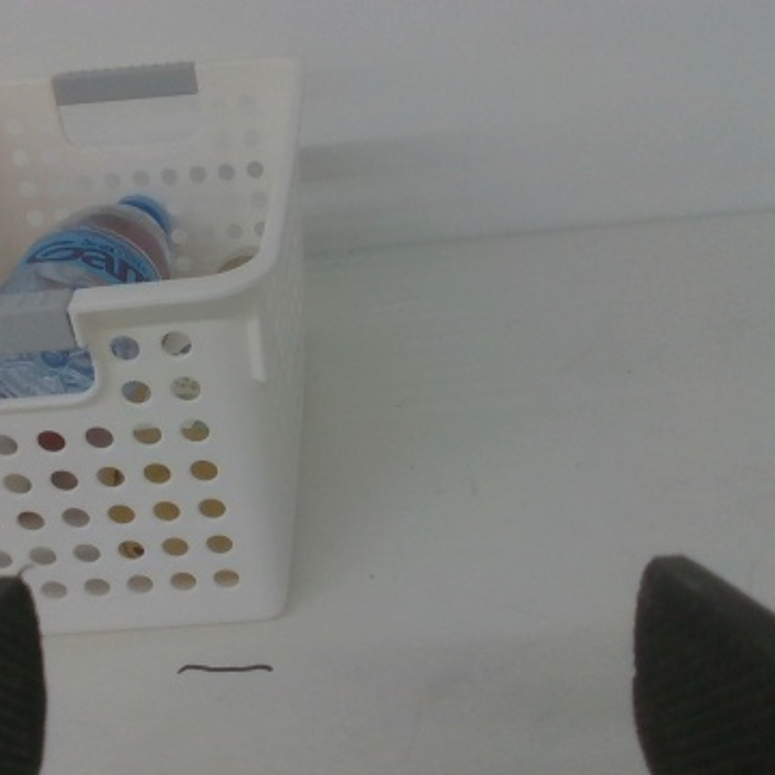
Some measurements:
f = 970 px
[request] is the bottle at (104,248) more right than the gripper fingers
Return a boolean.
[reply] false
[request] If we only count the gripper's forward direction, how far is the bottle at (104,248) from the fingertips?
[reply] 28.7 centimetres from the fingertips.
